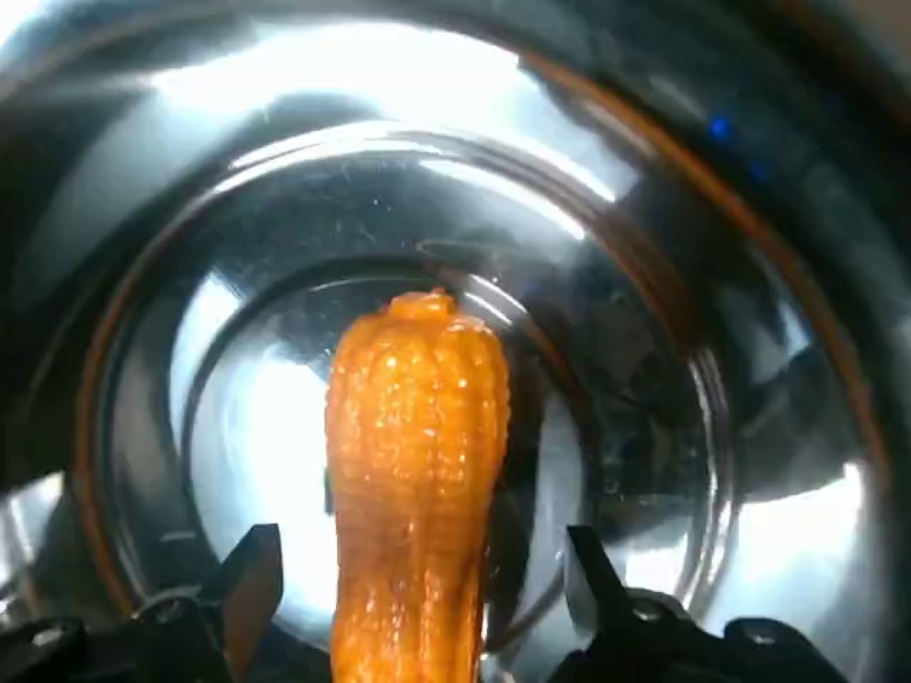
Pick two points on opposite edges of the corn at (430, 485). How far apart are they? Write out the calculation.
Physical size ≈ 3.8 cm
Edge pixels: (330, 485), (494, 485)
Size in the image = 494 - 330 = 164 px
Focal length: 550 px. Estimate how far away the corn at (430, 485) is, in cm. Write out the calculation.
Distance = focal length * physical size / size in the image = 550 * 3.8 / 164 = 12.7 cm
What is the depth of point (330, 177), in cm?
17.0
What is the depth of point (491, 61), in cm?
15.6
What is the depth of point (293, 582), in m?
0.181
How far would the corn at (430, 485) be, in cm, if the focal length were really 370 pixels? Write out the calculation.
Distance = focal length * physical size / size in the image = 370 * 3.8 / 164 = 8.6 cm
